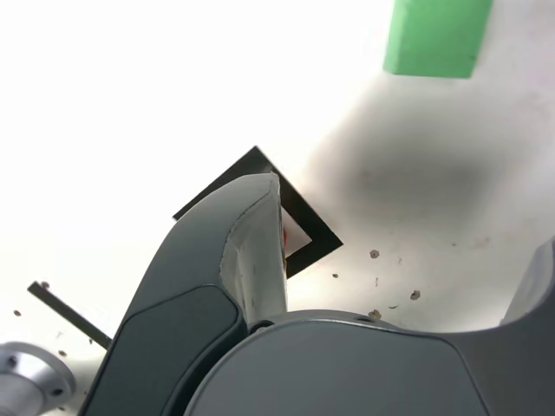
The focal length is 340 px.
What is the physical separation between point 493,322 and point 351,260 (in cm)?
13.9

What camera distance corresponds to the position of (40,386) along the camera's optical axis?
379 mm

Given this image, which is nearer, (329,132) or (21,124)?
(329,132)

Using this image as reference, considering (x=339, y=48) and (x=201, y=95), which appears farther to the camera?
(x=201, y=95)

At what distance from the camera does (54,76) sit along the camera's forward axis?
0.797 feet

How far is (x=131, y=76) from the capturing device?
0.236 meters

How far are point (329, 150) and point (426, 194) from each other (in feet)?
0.258

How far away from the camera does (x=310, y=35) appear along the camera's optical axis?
21.1 cm

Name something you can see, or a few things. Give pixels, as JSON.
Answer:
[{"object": "green cube", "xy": [439, 34]}]

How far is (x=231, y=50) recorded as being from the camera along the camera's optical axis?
8.69 inches

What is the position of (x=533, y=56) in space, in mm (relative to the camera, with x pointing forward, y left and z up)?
(201, -155, 91)

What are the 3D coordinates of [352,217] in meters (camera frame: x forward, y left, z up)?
(0.263, -0.060, -0.007)

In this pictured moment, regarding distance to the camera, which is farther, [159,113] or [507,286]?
[507,286]

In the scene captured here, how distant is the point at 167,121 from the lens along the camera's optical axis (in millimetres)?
247

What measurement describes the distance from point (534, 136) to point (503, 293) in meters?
0.131

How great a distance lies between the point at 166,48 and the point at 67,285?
253 mm

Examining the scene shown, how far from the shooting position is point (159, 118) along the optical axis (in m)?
0.247

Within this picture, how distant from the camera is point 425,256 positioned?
0.270 meters
